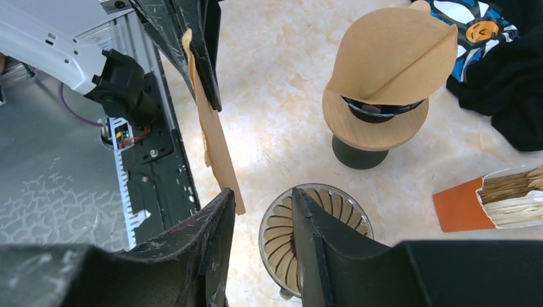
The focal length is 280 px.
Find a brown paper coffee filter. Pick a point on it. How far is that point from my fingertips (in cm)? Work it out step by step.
Where the fingertips would meet: at (264, 193), depth ≈ 14.9 cm
Brown paper coffee filter: at (396, 52), depth ≈ 27.7 cm
Ahead = object depth − fingertip depth = 27.7 − 14.9 = 12.8 cm
Right of the fingertips ≈ 13.0 cm
Down from the fingertips ≈ -12.4 cm
Distance = √(ahead² + right² + down²) = √(12.8² + 13.0² + (-12.4)²) = 22.1 cm
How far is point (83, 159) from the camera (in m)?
0.543
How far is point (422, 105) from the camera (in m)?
0.311
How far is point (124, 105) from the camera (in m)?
0.455
